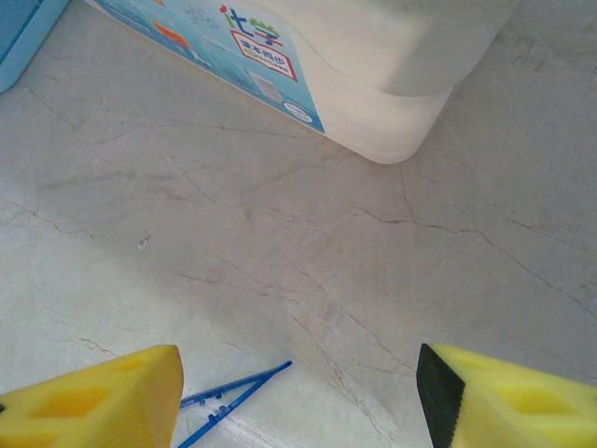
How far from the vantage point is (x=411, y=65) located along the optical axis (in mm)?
101

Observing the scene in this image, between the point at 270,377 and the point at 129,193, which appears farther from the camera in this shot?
the point at 129,193

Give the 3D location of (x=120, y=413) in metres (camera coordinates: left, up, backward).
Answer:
(0.030, -0.033, -0.063)

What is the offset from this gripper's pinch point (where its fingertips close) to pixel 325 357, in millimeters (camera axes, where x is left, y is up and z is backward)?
(-16, -39, -113)

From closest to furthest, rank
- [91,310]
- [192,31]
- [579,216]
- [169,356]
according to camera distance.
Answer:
[169,356] → [192,31] → [579,216] → [91,310]

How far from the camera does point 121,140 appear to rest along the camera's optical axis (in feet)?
0.833

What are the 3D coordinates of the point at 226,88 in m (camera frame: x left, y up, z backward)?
(0.046, 0.092, -0.247)

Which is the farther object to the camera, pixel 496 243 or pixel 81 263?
pixel 81 263

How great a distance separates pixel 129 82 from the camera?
26.1cm

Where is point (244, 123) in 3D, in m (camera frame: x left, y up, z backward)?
(0.032, 0.066, -0.239)

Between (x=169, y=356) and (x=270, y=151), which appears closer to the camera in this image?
(x=169, y=356)

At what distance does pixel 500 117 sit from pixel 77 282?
283 millimetres

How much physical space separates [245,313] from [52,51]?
9.83 inches

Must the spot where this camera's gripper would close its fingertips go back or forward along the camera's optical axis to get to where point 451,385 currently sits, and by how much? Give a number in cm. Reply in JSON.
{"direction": "back", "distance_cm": 1.8}

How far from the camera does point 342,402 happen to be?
0.200 m

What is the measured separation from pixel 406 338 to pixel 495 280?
58mm

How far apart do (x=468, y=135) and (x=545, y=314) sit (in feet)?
0.346

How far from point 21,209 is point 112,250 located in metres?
0.081

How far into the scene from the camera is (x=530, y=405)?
71 millimetres

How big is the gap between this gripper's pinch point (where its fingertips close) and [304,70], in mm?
107

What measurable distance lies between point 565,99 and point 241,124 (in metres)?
0.192

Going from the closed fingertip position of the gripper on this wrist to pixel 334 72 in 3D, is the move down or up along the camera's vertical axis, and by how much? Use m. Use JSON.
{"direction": "up", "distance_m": 0.089}

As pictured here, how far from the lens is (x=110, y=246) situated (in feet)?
0.791

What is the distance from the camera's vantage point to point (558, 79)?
20.9 cm

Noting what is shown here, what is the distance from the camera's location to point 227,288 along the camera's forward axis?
0.729 feet

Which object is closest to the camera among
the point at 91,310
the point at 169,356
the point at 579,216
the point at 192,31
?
the point at 169,356

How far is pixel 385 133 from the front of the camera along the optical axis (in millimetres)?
165
